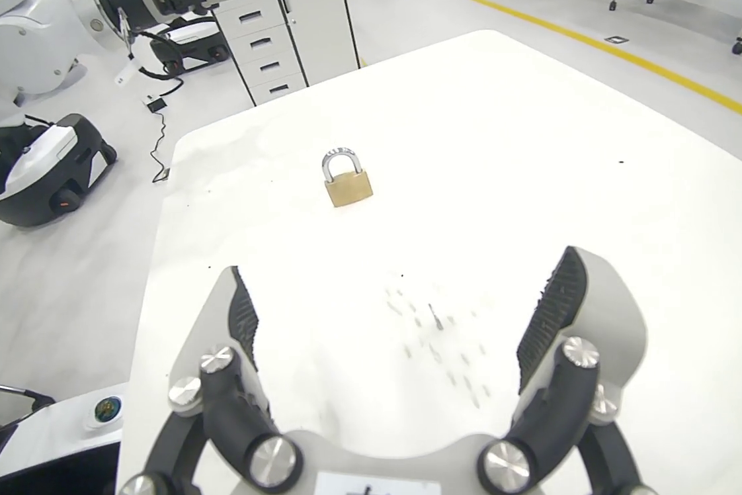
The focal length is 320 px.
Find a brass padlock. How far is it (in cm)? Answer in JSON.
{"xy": [348, 188], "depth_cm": 31.7}
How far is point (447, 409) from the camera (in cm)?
18.9
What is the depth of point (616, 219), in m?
0.24
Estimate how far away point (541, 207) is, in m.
0.27
